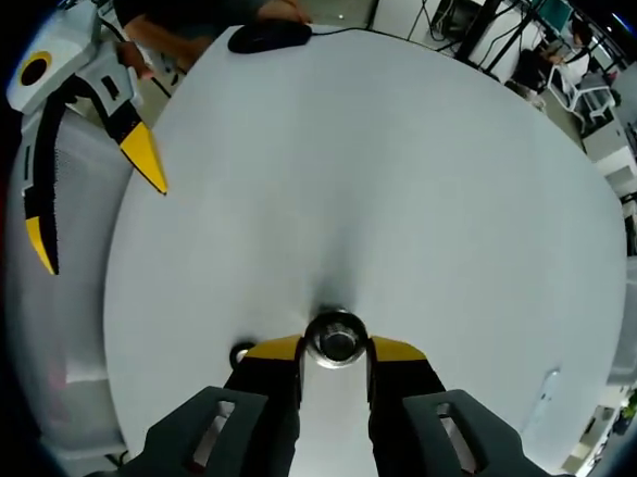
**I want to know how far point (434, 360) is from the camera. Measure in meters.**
~0.166 meters

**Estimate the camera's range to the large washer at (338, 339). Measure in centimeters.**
~10.9 centimeters

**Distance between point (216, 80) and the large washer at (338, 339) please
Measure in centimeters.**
~30.3 centimeters

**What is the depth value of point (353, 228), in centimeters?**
~18.6 centimeters

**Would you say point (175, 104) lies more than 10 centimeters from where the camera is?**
Yes

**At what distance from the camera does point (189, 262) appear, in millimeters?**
~179 millimeters

